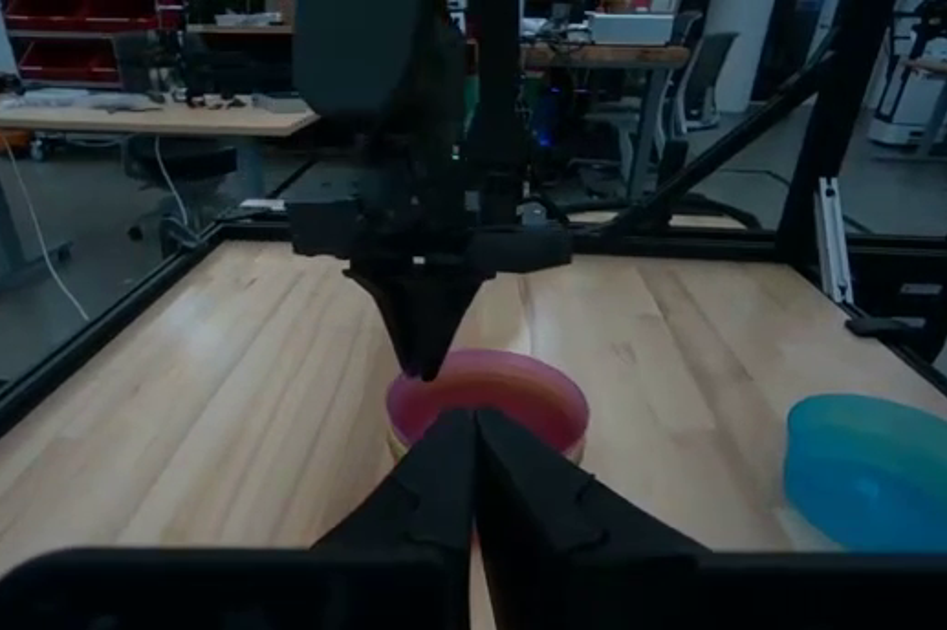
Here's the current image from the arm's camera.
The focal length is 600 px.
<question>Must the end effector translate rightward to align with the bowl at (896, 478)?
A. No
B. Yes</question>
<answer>B.</answer>
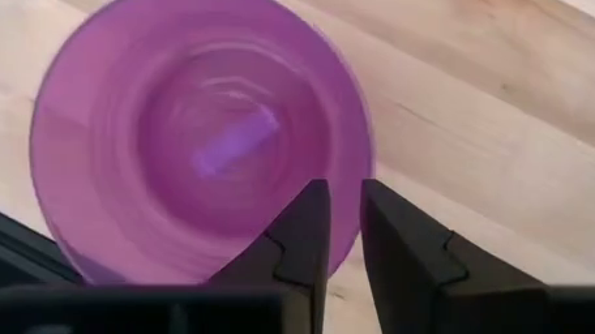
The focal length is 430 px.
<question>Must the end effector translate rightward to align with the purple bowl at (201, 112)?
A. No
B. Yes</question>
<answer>A.</answer>
